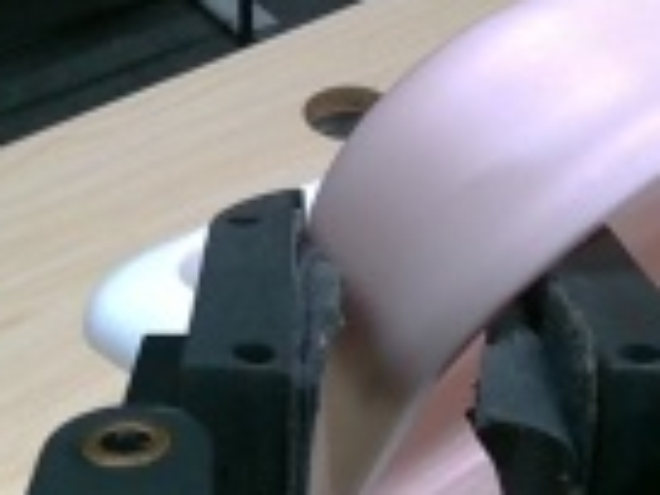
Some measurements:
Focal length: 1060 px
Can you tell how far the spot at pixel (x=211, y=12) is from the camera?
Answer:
Estimated at 72.4 in.
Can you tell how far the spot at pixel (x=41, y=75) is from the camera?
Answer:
Estimated at 66.6 in.
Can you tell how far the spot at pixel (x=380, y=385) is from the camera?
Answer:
Estimated at 4.0 in.
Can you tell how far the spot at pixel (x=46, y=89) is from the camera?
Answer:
Estimated at 65.5 in.
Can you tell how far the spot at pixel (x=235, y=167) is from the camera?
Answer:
Estimated at 20.9 in.
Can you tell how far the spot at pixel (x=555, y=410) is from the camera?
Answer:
Estimated at 3.2 in.
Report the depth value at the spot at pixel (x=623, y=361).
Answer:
Around 3.0 in.
